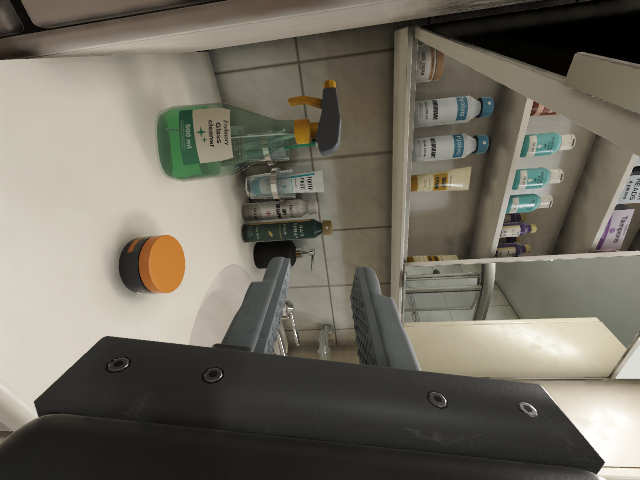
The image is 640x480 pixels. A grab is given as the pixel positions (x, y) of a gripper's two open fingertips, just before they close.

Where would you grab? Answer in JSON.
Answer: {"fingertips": [[144, 229], [146, 301]]}

